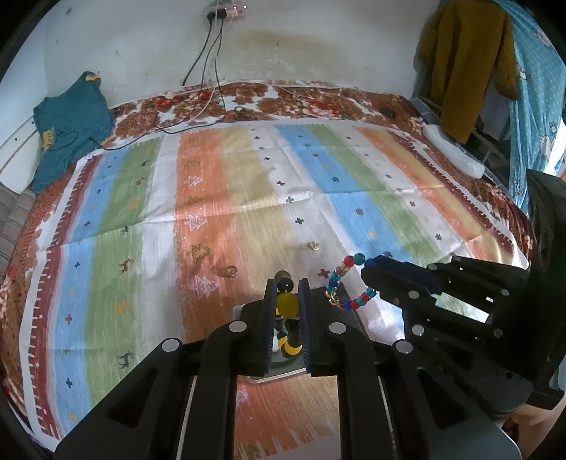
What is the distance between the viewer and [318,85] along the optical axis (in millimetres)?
915

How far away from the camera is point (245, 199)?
0.435m

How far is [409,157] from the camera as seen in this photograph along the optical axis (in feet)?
2.340

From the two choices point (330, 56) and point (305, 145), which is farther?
point (330, 56)

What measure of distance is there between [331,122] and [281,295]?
83.9cm

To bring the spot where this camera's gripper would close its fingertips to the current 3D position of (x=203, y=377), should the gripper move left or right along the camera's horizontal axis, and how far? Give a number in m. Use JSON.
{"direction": "left", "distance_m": 0.024}

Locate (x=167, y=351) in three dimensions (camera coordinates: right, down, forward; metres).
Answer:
(-0.041, 0.041, 0.059)

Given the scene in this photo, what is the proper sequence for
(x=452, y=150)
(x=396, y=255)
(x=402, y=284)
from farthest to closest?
(x=452, y=150) > (x=396, y=255) > (x=402, y=284)

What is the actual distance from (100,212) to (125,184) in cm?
10.3

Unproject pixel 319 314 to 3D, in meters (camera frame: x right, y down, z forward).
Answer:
(0.014, 0.034, 0.087)

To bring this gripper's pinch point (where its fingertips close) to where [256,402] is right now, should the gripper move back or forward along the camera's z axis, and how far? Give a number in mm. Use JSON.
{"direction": "forward", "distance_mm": 74}

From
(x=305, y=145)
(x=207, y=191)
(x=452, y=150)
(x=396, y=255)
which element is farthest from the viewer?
(x=452, y=150)

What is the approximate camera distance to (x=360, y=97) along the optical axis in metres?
0.956

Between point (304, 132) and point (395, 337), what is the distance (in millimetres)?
656

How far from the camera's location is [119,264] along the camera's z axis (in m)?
0.296

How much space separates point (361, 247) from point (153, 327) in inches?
14.76

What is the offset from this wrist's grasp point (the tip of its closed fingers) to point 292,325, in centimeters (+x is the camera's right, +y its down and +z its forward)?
(0.4, 1.8, -1.2)

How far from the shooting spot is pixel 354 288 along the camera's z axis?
32.8 centimetres

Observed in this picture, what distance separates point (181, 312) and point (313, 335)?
0.258m

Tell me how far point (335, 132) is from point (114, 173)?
0.741 m

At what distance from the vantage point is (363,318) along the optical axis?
0.963ft

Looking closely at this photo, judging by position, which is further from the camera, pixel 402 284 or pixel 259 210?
pixel 259 210

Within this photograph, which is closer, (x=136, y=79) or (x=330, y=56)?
(x=136, y=79)

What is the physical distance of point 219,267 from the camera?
1.085ft

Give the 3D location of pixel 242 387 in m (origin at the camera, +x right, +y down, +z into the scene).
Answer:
(-0.056, 0.192, 0.217)

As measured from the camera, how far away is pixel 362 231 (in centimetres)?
41.9

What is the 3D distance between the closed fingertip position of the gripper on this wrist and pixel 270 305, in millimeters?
39
